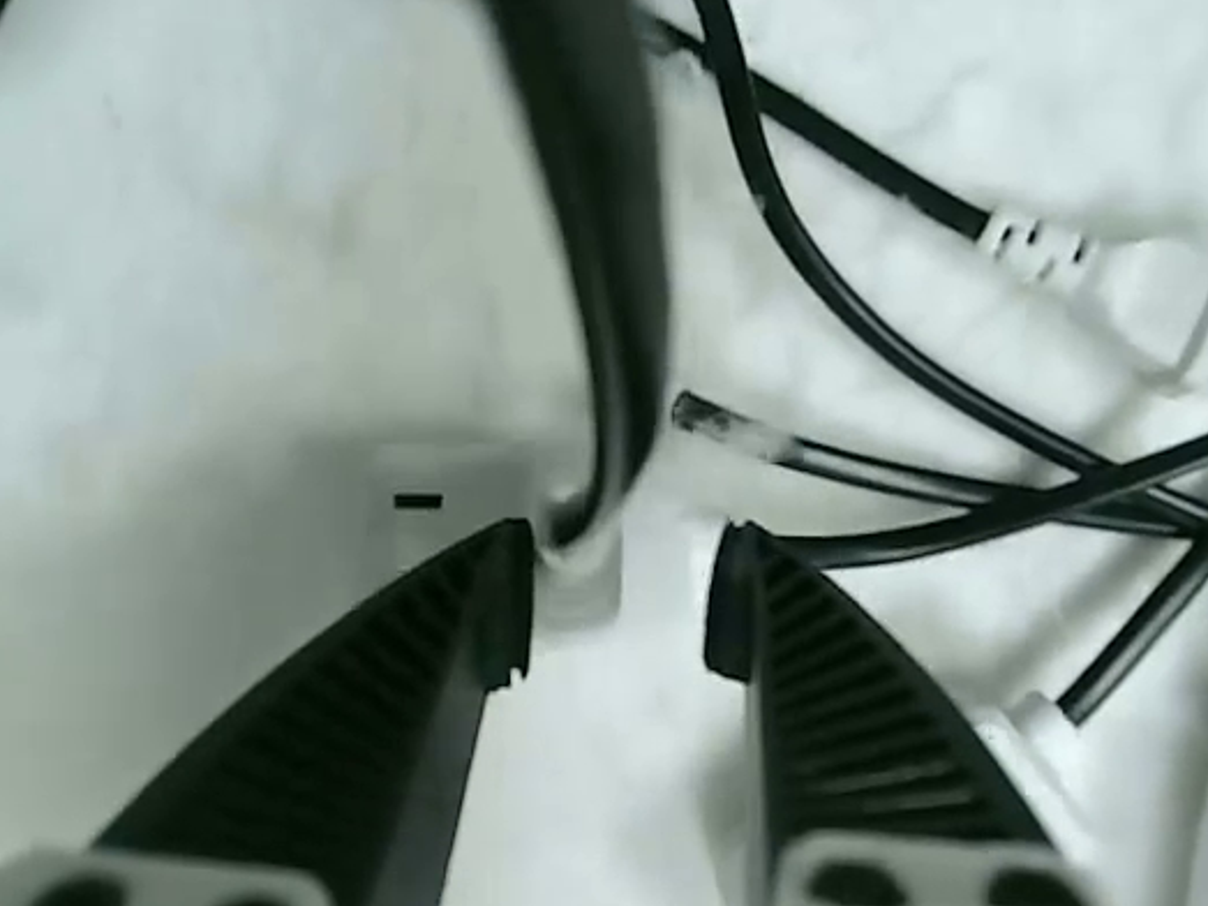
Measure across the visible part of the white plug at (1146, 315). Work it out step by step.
Real span ≈ 1.9 cm
Endpoints: (1140, 363), (1157, 240)
Span in pixels = √((1157 - 1140)² + (363 - 240)²) = 124 px
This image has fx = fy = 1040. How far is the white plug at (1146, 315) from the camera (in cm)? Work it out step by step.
Depth = focal length × real span / span in pixels = 1040 × 1.9 / 124 = 15.9 cm
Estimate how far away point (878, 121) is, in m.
0.17
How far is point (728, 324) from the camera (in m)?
0.17
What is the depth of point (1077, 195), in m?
0.17
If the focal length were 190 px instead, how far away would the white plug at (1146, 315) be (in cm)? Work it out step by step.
Depth = focal length × real span / span in pixels = 190 × 1.9 / 124 = 2.9 cm
